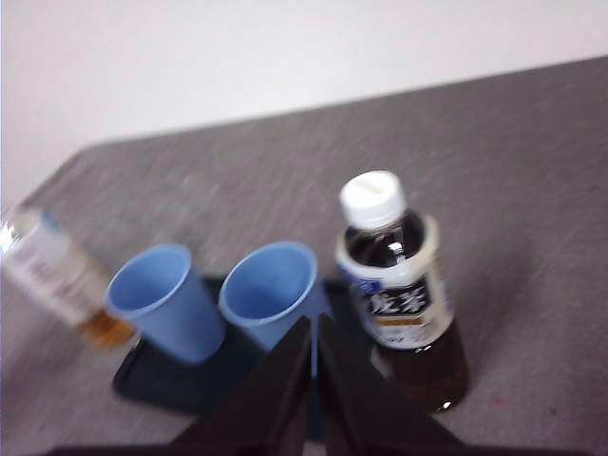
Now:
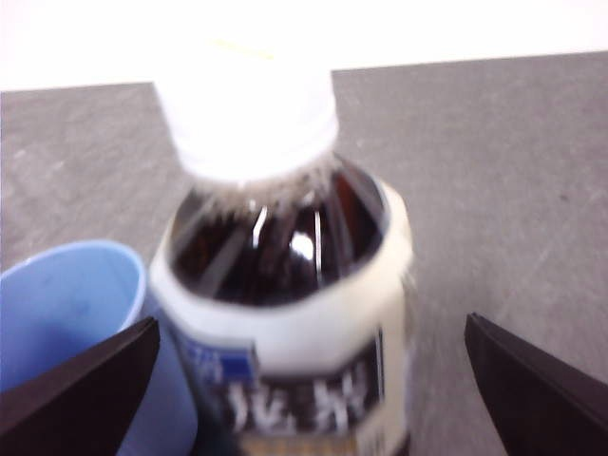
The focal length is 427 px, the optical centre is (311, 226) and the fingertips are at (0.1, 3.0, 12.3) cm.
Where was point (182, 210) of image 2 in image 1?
[347, 234]
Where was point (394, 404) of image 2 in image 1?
[437, 303]
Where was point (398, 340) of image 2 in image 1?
[435, 277]
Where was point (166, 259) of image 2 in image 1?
[345, 252]
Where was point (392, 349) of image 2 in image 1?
[433, 280]
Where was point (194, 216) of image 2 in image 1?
[353, 237]
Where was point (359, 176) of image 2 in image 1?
[414, 218]
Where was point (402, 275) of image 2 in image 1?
[434, 252]
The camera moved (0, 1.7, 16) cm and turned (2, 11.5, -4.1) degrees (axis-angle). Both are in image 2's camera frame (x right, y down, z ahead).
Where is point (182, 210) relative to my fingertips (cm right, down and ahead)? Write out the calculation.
Match in image 1: (347, 234)
Lens distortion: small
With the camera's turn undone = (347, 234) rotated by (-2, -11.5, 4.1) degrees = (260, 248)
Disparity in x = 260 − 182 = 78 px
Pixels from centre = 260 − 311 = -51 px
Depth = (focal length × move right − pixels from centre × move ahead) / disparity = (427 × 0 − (-51) × 16) / 78 = (0 − (-816)) / 78 = 816 / 78 = 10.5 cm
Right of the camera = (x − centre x) × depth / focal length = (182 − 311) × 10.5 / 427 = -3.2 cm
Down from the camera = (y − centre y) × depth / focal length = (210 − 226) × 10.5 / 427 = -0.4 cm
From the fingertips = (right, down, depth) − fingertips = (-3.2, -0.4, 10.5) − (0.1, 3.0, 12.3) = (-3.3, -3.4, -1.8) cm
Would the fingertips close on that exact spot? no
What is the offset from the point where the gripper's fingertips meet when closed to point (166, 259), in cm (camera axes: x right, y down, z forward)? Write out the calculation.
Match in image 1: (345, 252)
Lens distortion: small
With the camera's turn undone = (345, 252) rotated by (-2, -11.5, 4.1) degrees = (256, 266)
Disparity in x = 256 − 166 = 90 px
Pixels from centre = 256 − 311 = -55 px
Depth = (focal length × move right − pixels from centre × move ahead) / disparity = (427 × 0 − (-55) × 16) / 90 = (0 − (-880)) / 90 = 880 / 90 = 9.8 cm
Right of the camera = (x − centre x) × depth / focal length = (166 − 311) × 9.8 / 427 = -3.3 cm
Down from the camera = (y − centre y) × depth / focal length = (259 − 226) × 9.8 / 427 = 0.8 cm
From the fingertips = (right, down, depth) − fingertips = (-3.3, 0.8, 9.8) − (0.1, 3.0, 12.3) = (-3.4, -2.2, -2.5) cm
Would the fingertips close on that exact spot? no
